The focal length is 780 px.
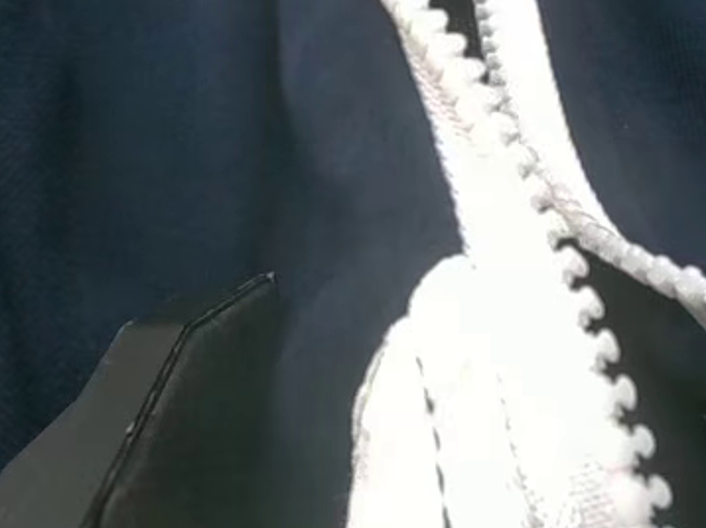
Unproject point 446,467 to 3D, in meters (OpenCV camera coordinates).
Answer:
(0.009, 0.020, 0.077)

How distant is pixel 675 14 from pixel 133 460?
3.90 inches

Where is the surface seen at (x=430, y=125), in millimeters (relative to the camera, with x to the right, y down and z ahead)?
(10, -18, 99)

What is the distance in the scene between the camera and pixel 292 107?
0.113 m

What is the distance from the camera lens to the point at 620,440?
0.074 metres

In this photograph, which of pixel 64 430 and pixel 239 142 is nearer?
pixel 64 430

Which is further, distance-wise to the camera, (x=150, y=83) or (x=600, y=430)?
(x=150, y=83)

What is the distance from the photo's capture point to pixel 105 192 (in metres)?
0.108

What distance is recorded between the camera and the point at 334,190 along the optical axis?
0.349 feet

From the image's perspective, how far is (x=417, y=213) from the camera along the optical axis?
0.319 ft

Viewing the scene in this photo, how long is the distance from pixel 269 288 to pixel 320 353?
0.011 m

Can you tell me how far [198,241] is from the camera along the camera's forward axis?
11.0 centimetres

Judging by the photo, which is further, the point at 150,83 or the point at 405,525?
the point at 150,83

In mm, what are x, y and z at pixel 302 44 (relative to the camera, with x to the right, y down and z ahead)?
(-7, -32, 113)

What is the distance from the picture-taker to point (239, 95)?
11.6cm

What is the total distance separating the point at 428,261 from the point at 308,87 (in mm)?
34

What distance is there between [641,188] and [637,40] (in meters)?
0.028

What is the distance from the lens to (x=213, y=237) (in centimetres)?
11.0

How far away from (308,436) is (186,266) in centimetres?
3.0

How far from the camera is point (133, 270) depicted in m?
0.105
